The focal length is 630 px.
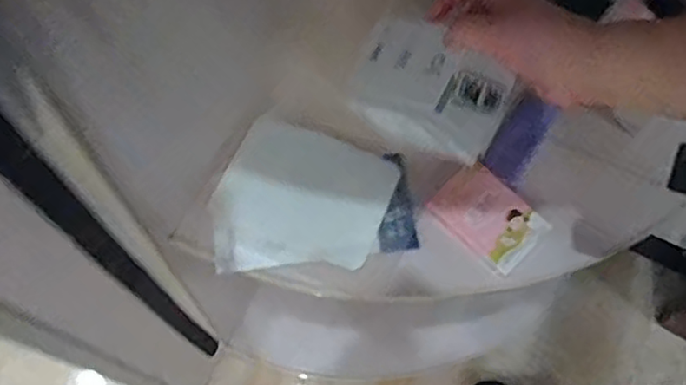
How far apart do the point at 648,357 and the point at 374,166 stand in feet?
2.774

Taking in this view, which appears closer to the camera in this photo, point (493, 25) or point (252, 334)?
point (493, 25)

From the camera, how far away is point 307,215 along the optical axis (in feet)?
1.887

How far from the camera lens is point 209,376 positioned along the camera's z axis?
3.635 ft

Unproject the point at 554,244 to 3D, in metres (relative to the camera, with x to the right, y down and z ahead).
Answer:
(0.196, 0.049, 0.585)

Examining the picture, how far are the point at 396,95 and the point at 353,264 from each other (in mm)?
177

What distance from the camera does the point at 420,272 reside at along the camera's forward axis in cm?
56.9

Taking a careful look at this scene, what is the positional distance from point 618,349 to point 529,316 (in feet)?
0.576

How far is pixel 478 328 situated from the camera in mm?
1155

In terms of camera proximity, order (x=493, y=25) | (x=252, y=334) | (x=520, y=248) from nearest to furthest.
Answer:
(x=493, y=25)
(x=520, y=248)
(x=252, y=334)

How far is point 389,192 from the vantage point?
589 mm

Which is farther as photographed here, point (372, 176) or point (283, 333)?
point (283, 333)

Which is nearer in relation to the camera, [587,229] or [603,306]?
[587,229]

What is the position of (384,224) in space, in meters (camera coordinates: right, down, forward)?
(0.038, 0.029, 0.579)

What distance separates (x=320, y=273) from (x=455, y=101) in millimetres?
215

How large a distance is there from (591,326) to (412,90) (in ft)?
2.981

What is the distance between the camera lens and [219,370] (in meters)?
1.111

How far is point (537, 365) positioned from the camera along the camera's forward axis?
115.8cm

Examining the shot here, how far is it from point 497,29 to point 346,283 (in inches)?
10.34

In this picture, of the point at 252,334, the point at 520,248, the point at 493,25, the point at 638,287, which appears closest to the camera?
the point at 493,25

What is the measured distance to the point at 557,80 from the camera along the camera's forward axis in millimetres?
395

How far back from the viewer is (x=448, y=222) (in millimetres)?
588

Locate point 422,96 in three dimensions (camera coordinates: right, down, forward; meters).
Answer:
(0.054, -0.066, 0.432)
